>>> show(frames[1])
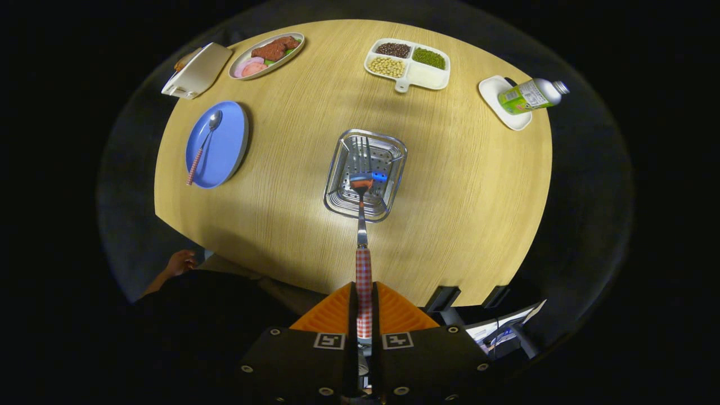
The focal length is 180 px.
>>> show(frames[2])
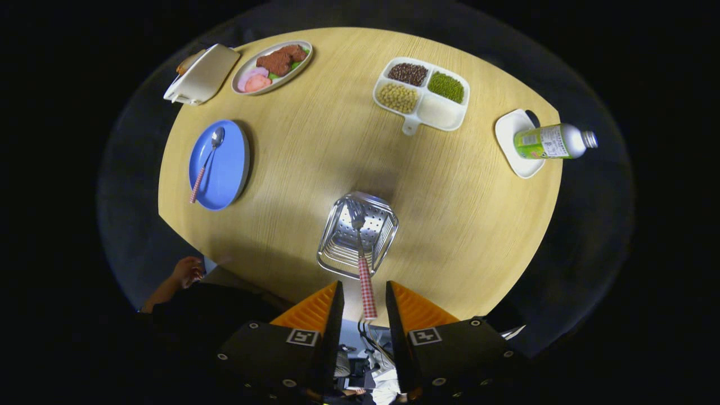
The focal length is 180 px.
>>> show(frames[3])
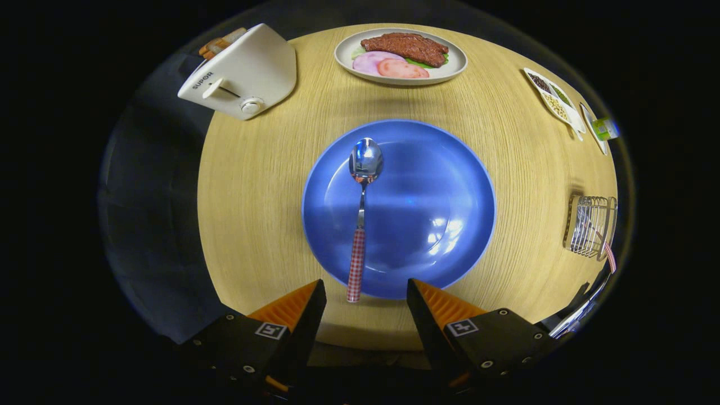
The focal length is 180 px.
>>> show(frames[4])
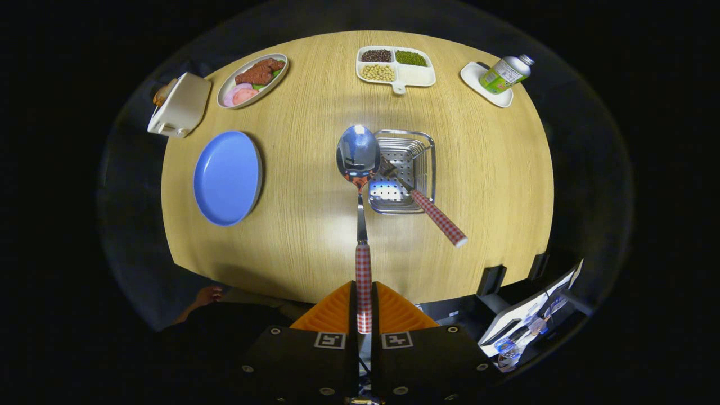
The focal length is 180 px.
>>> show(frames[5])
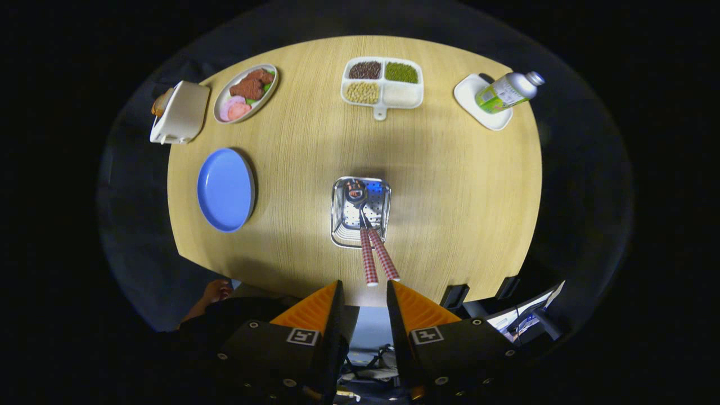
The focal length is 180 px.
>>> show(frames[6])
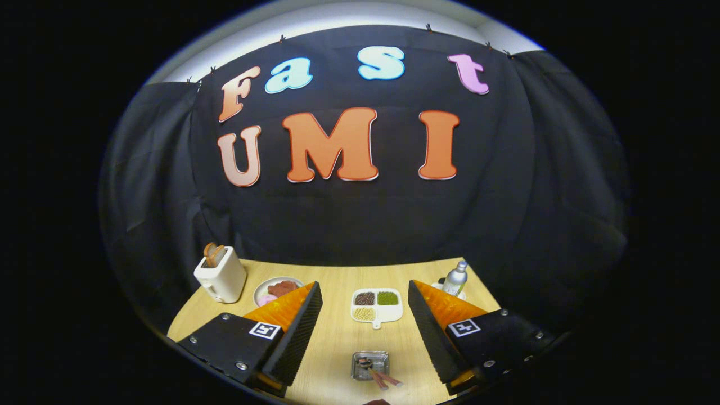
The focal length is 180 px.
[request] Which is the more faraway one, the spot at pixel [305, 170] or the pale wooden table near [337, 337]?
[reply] the spot at pixel [305, 170]
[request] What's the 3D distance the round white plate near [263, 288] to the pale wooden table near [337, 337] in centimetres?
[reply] approximately 36 cm
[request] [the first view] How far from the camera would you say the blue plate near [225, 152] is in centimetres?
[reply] approximately 28 cm
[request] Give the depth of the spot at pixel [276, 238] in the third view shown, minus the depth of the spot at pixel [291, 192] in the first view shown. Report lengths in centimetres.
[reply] -4 cm
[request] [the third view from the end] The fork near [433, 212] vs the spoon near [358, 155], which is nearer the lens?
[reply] the spoon
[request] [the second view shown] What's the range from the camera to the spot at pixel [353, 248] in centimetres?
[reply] approximately 28 cm
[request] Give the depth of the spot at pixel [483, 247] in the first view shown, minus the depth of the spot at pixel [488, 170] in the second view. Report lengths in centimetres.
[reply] 4 cm
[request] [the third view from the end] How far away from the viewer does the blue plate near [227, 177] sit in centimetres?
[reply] approximately 30 cm
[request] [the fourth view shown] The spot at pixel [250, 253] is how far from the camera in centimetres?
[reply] approximately 32 cm
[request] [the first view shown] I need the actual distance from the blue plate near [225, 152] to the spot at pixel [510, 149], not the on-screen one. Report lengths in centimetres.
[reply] approximately 56 cm
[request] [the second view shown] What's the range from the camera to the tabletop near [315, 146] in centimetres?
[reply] approximately 28 cm
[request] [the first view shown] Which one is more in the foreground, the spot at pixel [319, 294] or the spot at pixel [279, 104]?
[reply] the spot at pixel [279, 104]
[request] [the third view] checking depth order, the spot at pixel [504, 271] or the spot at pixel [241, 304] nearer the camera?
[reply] the spot at pixel [504, 271]
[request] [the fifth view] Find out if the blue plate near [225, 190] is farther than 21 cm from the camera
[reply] yep
